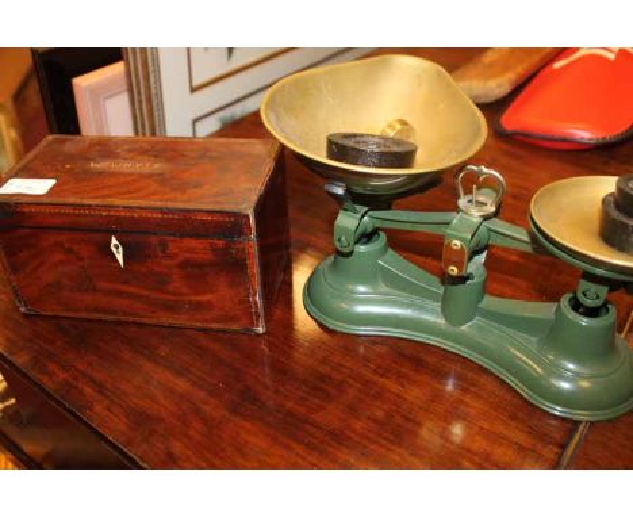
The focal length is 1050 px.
the large brass scale pan @ (375, 113) or pixel (106, 81) farther away = pixel (106, 81)
the green painted metal arm @ (445, 219) camera depth = 1.000 meters
pixel (261, 175) z-depth = 1.060 meters
pixel (541, 328) depth value = 1.007 meters
pixel (369, 245) camera depth = 1.059 meters
